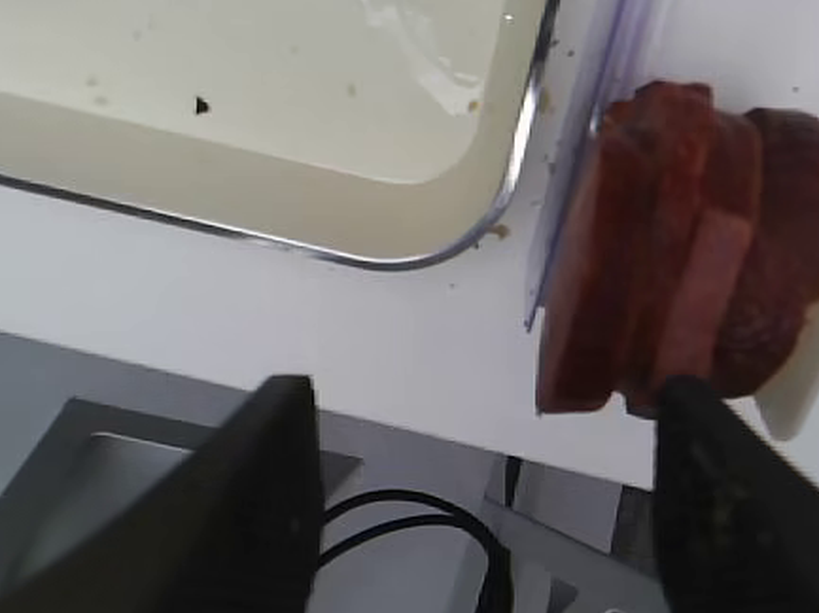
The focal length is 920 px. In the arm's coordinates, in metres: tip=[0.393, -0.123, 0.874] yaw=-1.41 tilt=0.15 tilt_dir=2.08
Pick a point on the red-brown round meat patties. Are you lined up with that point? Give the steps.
Red-brown round meat patties: pixel (693, 254)
Going straight down, the gripper lands at: (549, 148)
Offset right in the picture ~ 0.028 m
Offset up in the picture ~ 0.007 m (as if seen from straight overhead; perspective puts the point's pixel below the landing spot)
Picture right, in the arm's axes = (cos(yaw), sin(yaw)) = (cos(-1.41), sin(-1.41)) = (0.160, -0.987)
Picture up, in the arm's axes = (-sin(yaw), cos(yaw)) = (0.987, 0.160)
Move = offset right * picture right + offset up * picture up = 0.028 * (0.160, -0.987) + 0.007 * (0.987, 0.160) = (0.011, -0.027) m
New position = tip + move = (0.393, -0.123) + (0.011, -0.027) = (0.404, -0.150) m
Distance to move = sqrt(0.011**2 + (-0.027)**2) = 0.029 m
Lined up (within 0.02 m)? 0.029 >= 0.02, so no
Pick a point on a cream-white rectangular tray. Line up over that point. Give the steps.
Cream-white rectangular tray: pixel (256, 176)
Going straight down, the gripper lands at: (549, 148)
Offset right in the picture ~ -0.068 m
Offset up in the picture ~ -0.006 m
Picture right, in the arm's axes = (cos(yaw), sin(yaw)) = (cos(-1.41), sin(-1.41)) = (0.160, -0.987)
Picture up, in the arm's axes = (-sin(yaw), cos(yaw)) = (0.987, 0.160)
Move = offset right * picture right + offset up * picture up = -0.068 * (0.160, -0.987) + (-0.006) * (0.987, 0.160) = (-0.017, 0.066) m
New position = tip + move = (0.393, -0.123) + (-0.017, 0.066) = (0.376, -0.057) m
Distance to move = sqrt((-0.017)**2 + 0.066**2) = 0.068 m
Lined up before the move (within 0.02 m)? 0.068 >= 0.02, so no
